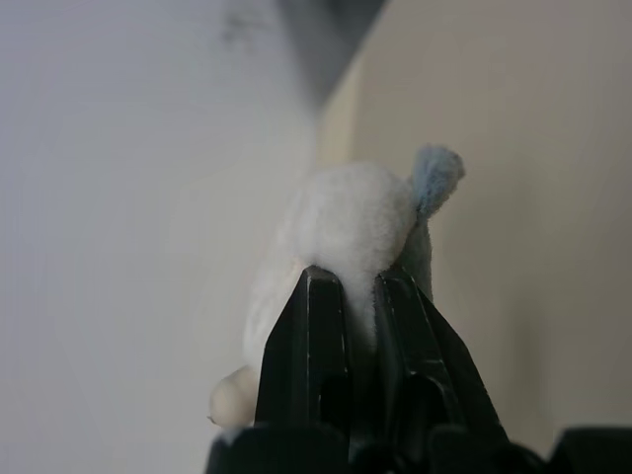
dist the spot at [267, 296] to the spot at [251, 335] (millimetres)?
12 millimeters
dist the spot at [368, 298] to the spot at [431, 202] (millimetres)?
31 millimeters
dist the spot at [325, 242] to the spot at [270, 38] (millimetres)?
751 millimeters
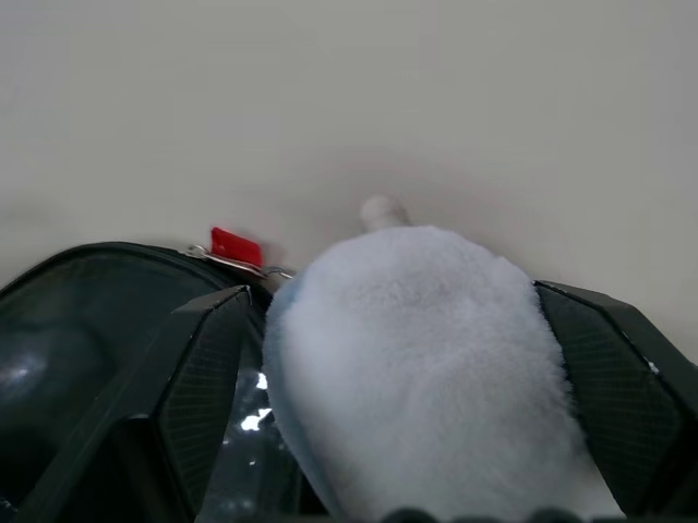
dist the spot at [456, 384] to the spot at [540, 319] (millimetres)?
25 millimeters
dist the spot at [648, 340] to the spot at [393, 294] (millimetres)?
46 millimeters
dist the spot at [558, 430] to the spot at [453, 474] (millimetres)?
22 millimeters
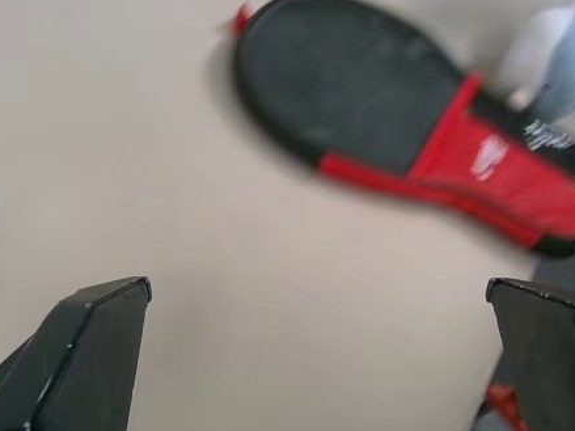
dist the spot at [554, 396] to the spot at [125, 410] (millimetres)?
70 millimeters
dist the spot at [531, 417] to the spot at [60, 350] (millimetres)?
76 millimeters
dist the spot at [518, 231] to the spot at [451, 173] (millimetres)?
53 millimeters
